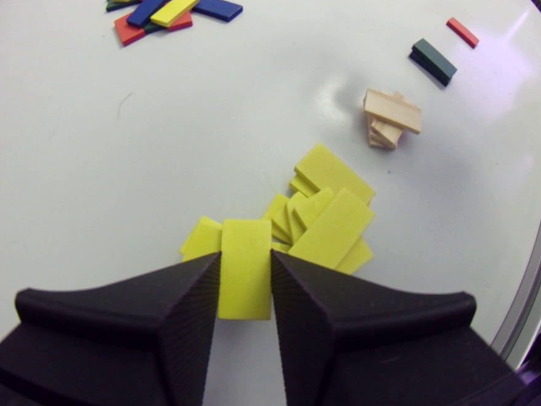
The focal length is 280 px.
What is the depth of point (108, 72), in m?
0.194
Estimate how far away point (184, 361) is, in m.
0.063
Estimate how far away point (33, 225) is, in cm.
15.6
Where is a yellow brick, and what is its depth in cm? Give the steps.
Pixel: (245, 267)
Edge pixels: (244, 319), (246, 219)
Apparent size = √((246 - 244)² + (319 - 219)²) = 100 px
Actual size ≈ 4.8 cm
Distance from the camera = focal length · actual size / apparent size = 280 · 4.8 / 100 = 13.4 cm
